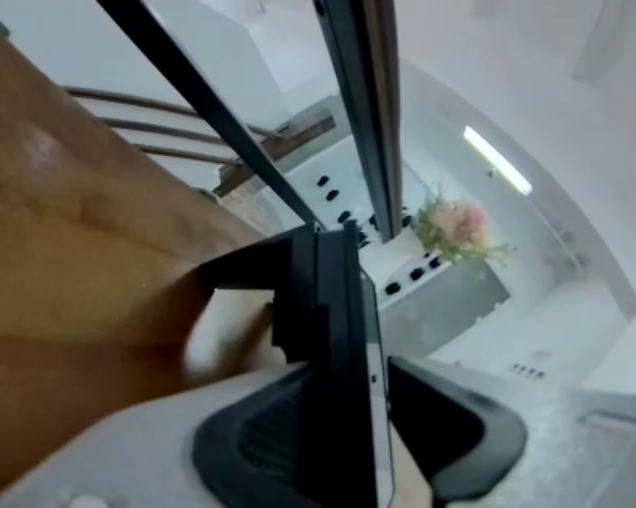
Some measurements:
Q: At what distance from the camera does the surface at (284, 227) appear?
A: 3.788m
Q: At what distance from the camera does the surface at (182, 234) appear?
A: 0.161m
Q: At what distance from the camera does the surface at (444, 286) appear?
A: 2.875m
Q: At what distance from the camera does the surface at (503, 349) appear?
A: 1.854m
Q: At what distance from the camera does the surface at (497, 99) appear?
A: 1.244m
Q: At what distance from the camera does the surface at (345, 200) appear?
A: 3.682m
